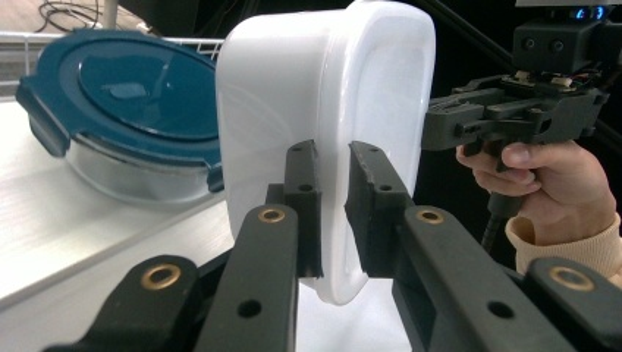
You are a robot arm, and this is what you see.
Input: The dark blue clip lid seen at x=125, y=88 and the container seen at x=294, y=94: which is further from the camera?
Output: dark blue clip lid
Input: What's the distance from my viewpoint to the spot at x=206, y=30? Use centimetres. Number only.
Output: 152.9
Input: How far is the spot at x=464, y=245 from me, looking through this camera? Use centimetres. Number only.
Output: 6.5
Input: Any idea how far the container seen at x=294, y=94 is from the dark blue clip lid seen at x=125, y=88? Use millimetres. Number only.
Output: 145
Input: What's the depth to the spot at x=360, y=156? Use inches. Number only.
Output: 4.0
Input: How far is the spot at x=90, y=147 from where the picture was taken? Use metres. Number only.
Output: 0.175
